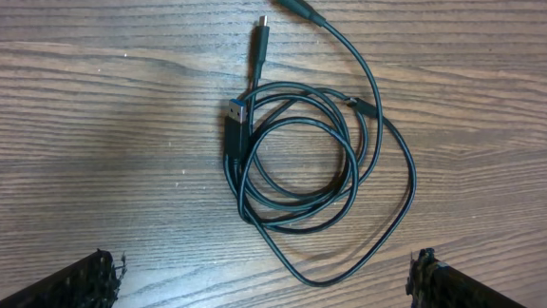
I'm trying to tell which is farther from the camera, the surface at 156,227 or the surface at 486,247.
the surface at 486,247
